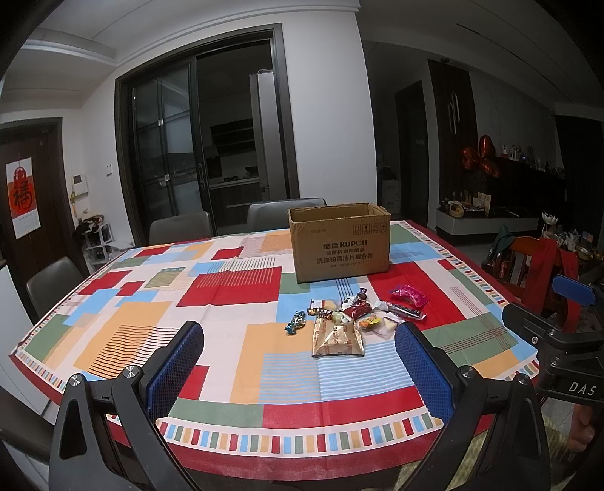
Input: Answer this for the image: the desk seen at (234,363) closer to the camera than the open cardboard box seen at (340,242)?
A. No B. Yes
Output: B.
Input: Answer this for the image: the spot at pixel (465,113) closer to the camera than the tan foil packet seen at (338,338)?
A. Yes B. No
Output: B.
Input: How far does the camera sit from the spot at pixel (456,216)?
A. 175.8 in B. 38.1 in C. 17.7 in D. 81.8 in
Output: D.
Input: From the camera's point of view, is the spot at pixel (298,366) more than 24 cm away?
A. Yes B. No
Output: A.
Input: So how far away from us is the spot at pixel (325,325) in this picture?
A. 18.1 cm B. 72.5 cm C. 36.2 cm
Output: C.
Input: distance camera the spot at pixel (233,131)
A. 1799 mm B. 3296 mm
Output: B.
